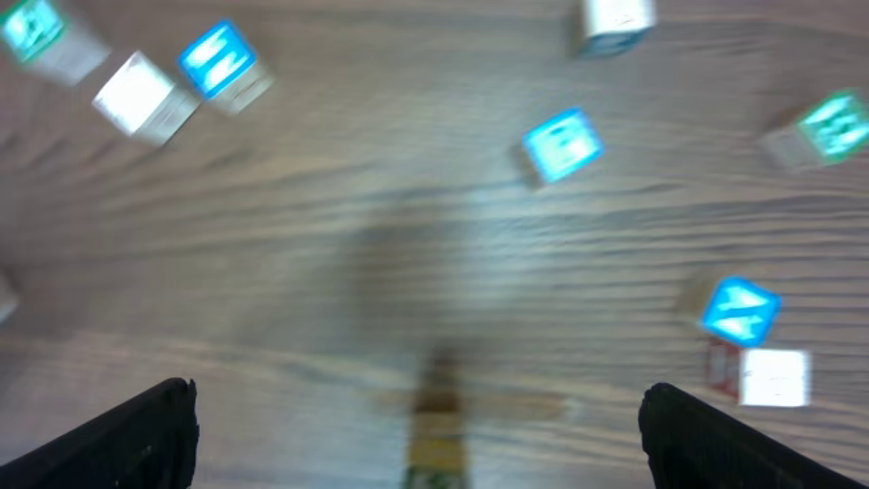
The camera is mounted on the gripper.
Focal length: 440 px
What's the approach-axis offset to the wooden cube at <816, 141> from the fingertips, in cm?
15.9
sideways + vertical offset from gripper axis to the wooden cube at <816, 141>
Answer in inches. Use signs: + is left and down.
(-7.9, -1.0)
